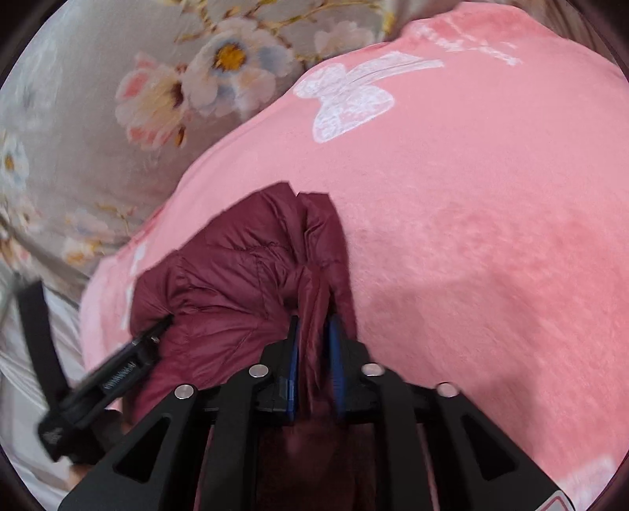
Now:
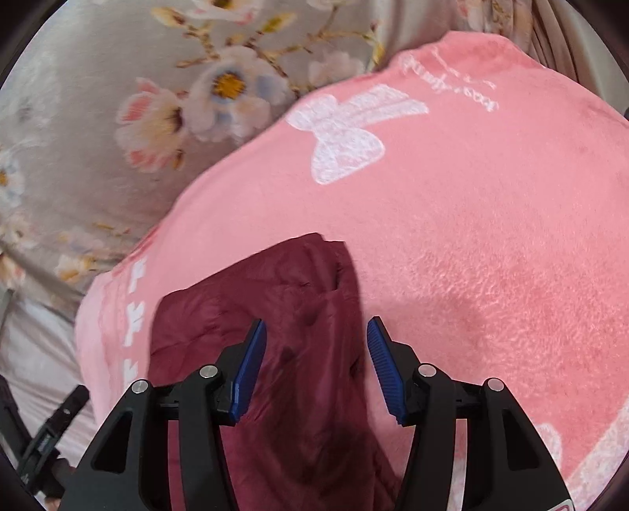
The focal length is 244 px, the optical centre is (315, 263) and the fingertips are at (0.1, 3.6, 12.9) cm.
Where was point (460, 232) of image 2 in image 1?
[492, 177]
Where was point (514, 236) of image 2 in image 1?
[562, 184]
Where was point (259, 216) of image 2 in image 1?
[252, 182]
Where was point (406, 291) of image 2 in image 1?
[421, 253]
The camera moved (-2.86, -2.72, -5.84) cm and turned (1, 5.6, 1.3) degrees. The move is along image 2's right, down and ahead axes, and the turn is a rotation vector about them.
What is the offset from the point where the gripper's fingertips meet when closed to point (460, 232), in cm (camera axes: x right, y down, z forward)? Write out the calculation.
In image 1: (492, 177)
Lens distortion: too large to triangulate
Depth ~ 18.8 cm
Right of the camera ~ 12.8 cm
Down from the camera ~ -2.8 cm
From the fingertips = (right, down, depth) - fingertips = (12.8, -2.8, 18.8) - (0.1, 3.6, 12.9) = (12.7, -6.4, 5.9) cm
Would closing now pinch that exact spot? no
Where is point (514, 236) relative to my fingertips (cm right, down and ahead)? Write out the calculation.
In image 1: (562, 184)
Lens distortion: too large to triangulate
Depth ~ 15.7 cm
Right of the camera ~ 17.0 cm
Down from the camera ~ -2.4 cm
From the fingertips = (right, down, depth) - fingertips = (17.0, -2.4, 15.7) - (0.1, 3.6, 12.9) = (16.9, -6.0, 2.8) cm
Would closing now pinch that exact spot? no
